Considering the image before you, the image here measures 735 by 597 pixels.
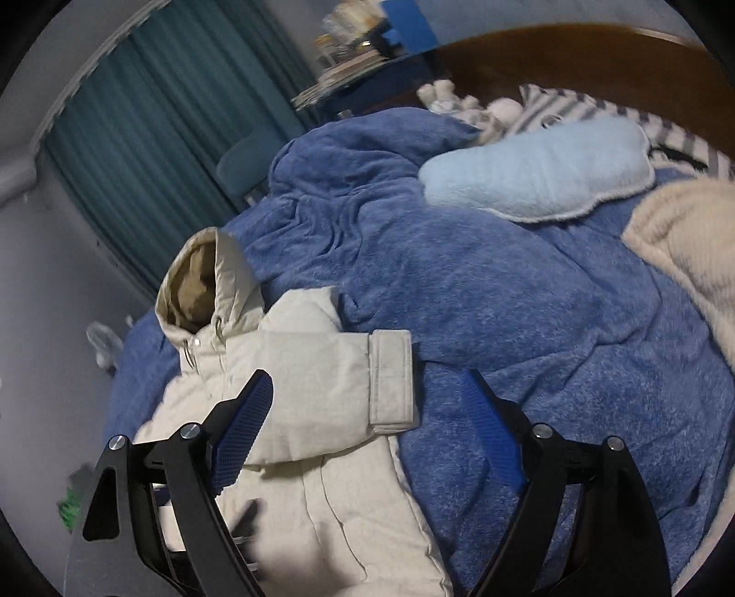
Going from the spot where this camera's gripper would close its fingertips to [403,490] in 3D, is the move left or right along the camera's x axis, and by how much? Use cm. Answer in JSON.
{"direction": "right", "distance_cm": 2.9}

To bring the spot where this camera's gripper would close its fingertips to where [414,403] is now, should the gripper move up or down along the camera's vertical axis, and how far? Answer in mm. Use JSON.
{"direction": "down", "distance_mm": 64}

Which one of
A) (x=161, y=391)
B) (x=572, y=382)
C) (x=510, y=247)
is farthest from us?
(x=161, y=391)

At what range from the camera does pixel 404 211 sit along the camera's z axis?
1.610 feet

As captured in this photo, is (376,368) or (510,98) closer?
(376,368)

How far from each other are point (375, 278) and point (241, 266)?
0.276 m

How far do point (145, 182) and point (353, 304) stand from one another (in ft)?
7.700

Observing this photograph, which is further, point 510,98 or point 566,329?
point 510,98

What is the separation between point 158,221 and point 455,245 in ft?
8.105

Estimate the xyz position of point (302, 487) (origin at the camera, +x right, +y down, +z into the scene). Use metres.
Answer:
(-0.072, 0.203, 0.258)

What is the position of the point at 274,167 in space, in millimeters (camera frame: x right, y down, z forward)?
(-301, -434, 806)

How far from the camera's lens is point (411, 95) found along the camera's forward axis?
94.0 cm

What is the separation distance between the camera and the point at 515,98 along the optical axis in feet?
2.213

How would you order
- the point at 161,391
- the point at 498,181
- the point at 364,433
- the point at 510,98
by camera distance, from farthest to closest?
the point at 510,98 → the point at 161,391 → the point at 498,181 → the point at 364,433

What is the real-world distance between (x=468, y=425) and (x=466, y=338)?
0.090 m

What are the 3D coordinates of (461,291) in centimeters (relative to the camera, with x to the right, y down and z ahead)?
(10.9, -1.3, 31.9)

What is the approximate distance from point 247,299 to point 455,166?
1.612 ft

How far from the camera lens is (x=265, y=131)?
1.208 m

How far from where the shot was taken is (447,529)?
0.583 ft

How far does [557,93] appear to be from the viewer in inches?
19.93

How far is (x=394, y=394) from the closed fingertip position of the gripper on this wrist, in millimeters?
156

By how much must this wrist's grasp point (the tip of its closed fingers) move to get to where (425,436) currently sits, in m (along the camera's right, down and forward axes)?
(0.054, 0.092, 0.119)

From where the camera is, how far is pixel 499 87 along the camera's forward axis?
0.705 m

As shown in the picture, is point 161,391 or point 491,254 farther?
point 161,391

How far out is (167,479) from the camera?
50 millimetres

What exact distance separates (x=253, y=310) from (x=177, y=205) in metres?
2.066

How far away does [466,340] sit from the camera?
0.280 metres
